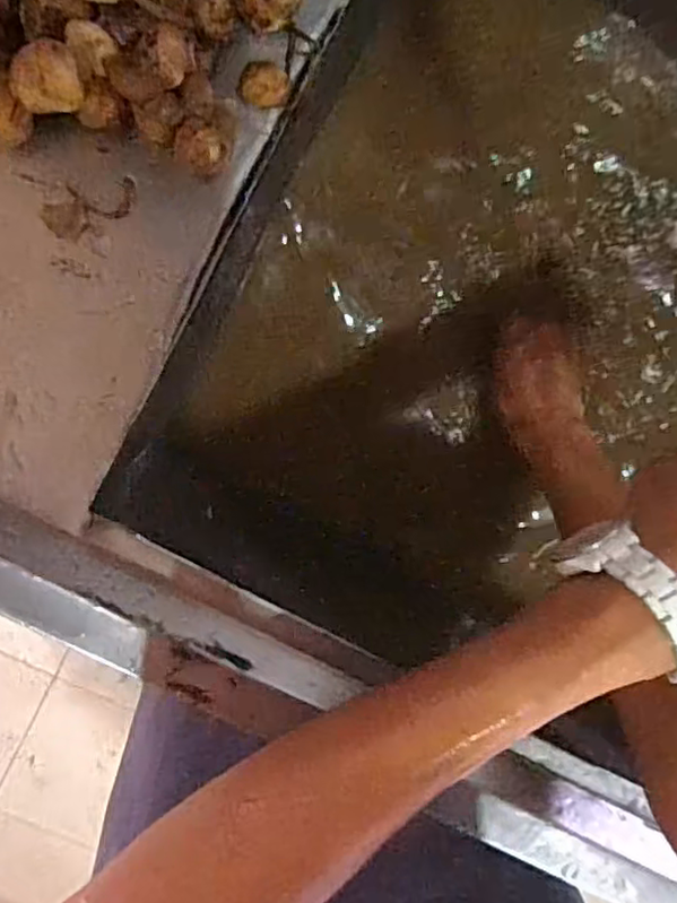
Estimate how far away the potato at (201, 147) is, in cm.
27.3
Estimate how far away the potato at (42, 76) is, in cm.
24.4
